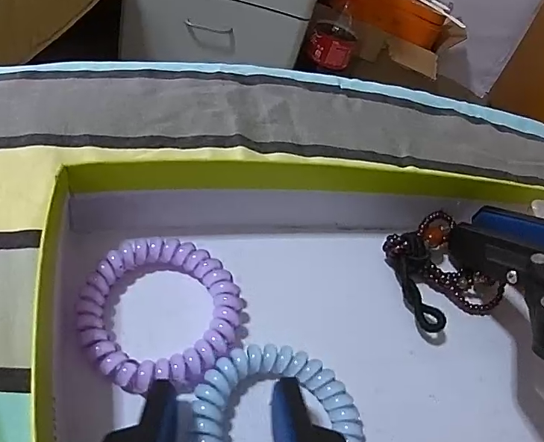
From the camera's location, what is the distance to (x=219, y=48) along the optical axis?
0.926m

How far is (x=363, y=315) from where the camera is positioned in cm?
16.4

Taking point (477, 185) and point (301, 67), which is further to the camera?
point (301, 67)

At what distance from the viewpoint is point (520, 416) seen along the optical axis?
15.6 cm

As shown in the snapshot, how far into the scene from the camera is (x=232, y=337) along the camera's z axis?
0.138 meters

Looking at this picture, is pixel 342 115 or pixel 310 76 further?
pixel 310 76

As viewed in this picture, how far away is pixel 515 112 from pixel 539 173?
1017 millimetres

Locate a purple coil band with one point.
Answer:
[154,313]

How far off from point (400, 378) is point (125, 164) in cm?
11.8

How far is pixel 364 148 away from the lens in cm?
23.2

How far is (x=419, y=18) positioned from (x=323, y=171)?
104.9 centimetres

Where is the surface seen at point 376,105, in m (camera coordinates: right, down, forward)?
(0.062, -0.069, 0.262)

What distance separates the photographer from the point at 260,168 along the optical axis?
0.507ft

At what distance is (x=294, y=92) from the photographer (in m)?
0.243

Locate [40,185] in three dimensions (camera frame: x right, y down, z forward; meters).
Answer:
(-0.089, -0.016, 0.161)

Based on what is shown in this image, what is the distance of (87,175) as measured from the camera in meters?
0.135

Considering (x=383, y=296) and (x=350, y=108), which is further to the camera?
(x=350, y=108)
